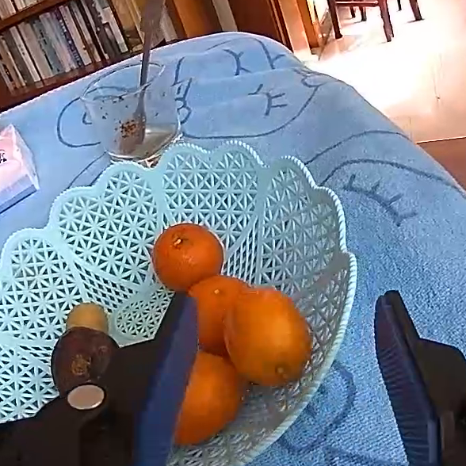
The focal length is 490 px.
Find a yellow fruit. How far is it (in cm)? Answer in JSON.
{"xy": [268, 334], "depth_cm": 18.1}
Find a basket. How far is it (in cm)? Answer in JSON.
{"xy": [280, 230], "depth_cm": 25.5}
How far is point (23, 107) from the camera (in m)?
0.540
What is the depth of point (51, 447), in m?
0.062
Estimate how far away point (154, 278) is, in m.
0.287
